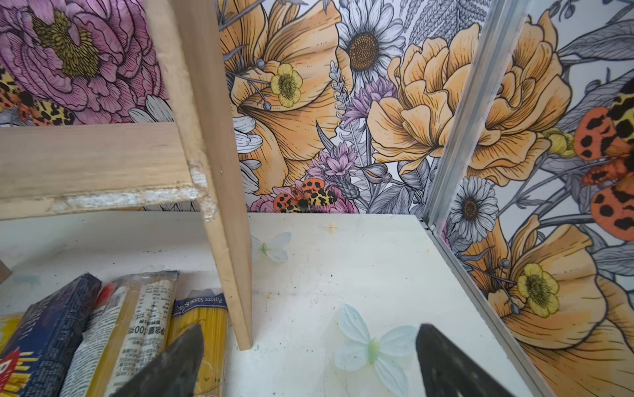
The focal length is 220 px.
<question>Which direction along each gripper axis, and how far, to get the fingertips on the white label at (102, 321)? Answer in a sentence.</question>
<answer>In the gripper's frame, the offset from the fingertips to the white label at (102, 321) is 22.6 cm to the left, 12.2 cm down and 10.6 cm forward.</answer>
